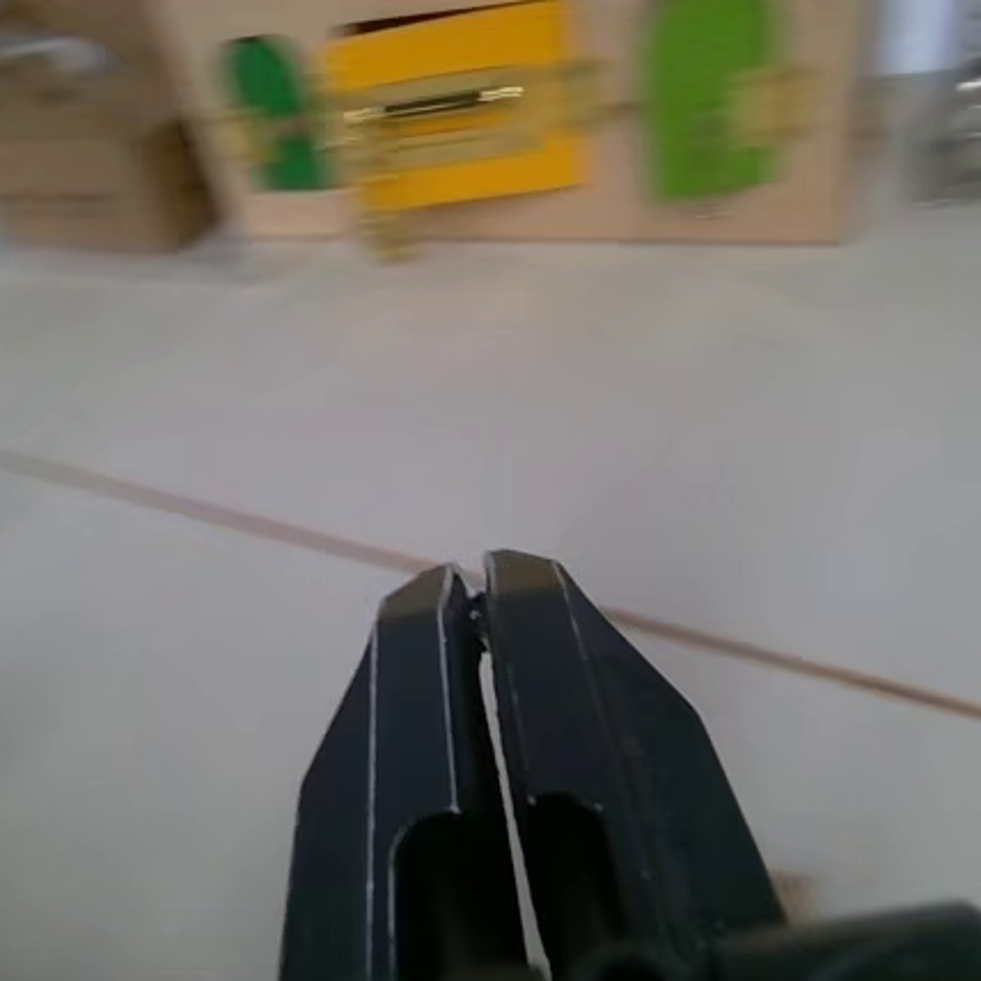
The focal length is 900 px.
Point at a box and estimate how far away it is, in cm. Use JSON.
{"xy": [707, 115], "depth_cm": 32.0}
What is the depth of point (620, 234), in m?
0.362
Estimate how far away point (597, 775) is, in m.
0.064
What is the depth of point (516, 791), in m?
0.066
